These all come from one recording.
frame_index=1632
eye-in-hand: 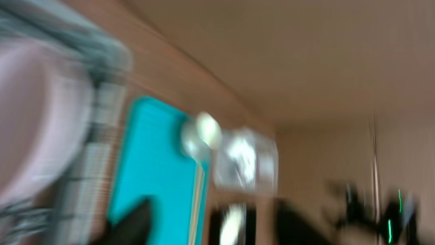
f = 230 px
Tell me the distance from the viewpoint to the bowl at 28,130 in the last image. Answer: about 9.5 inches
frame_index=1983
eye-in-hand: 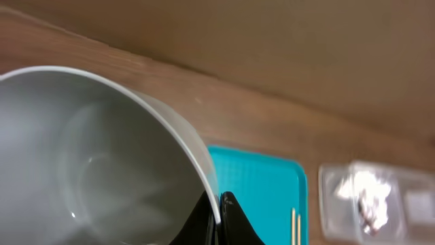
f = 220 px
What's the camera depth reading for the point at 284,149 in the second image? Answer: about 23.6 inches
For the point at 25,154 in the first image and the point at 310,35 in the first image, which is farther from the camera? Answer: the point at 310,35 in the first image
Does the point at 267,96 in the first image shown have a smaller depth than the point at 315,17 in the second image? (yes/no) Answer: no
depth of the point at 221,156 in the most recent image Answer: about 20.7 inches
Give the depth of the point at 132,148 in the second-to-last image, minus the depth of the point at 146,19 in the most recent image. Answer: 3.2 inches
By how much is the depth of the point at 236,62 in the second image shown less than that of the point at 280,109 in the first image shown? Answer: 20.5 inches
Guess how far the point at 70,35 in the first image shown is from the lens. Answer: about 14.0 inches
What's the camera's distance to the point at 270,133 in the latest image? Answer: about 23.6 inches
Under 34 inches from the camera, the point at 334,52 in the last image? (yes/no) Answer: yes
